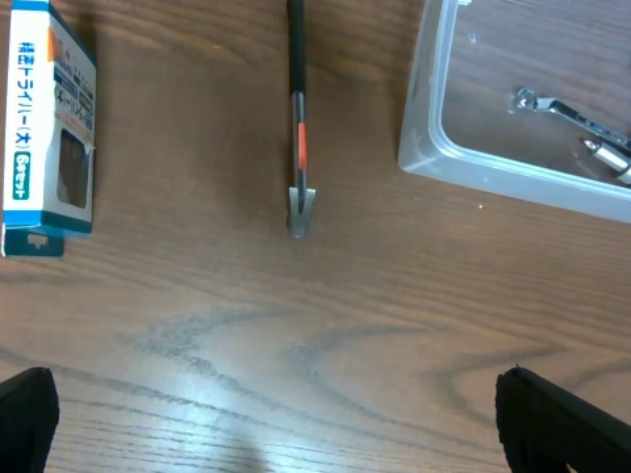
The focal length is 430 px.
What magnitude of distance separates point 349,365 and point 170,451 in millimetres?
143

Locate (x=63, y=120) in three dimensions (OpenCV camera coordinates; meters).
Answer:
(-0.153, -0.071, 0.250)

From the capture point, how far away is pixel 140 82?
0.32m

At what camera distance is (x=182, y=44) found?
32.1 centimetres

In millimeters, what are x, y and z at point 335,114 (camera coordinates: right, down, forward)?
(15, -95, 334)

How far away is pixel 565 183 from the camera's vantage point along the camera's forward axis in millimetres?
254

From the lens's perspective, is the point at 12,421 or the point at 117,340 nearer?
the point at 12,421

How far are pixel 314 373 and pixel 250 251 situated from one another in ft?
0.34

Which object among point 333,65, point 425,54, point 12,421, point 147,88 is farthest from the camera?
point 333,65

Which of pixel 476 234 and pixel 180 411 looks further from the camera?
pixel 476 234

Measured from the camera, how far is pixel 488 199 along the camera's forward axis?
346mm

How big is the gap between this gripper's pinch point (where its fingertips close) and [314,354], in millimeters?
231

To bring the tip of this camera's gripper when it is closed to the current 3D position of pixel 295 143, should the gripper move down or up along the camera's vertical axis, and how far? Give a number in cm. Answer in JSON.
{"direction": "up", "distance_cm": 10.2}

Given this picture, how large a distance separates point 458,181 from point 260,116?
159mm

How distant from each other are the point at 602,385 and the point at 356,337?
20.4cm

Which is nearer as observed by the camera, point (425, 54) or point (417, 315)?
point (425, 54)

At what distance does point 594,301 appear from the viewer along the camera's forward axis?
0.35 meters

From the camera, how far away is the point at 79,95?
275mm

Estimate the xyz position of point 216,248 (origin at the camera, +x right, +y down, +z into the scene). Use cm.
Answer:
(-7.4, 0.9, 31.4)

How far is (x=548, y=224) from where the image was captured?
352 millimetres

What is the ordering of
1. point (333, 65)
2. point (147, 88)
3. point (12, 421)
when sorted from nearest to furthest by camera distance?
point (12, 421)
point (147, 88)
point (333, 65)

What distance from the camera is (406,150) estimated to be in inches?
12.56

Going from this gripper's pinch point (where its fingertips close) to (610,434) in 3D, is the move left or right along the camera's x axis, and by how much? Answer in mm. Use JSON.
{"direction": "right", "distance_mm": 52}

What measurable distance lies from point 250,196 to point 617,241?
300 mm

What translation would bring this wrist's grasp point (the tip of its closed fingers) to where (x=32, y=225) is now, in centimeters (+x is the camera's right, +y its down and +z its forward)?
(-15.1, -4.0, 13.2)

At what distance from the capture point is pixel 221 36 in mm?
325

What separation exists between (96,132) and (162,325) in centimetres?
15.1
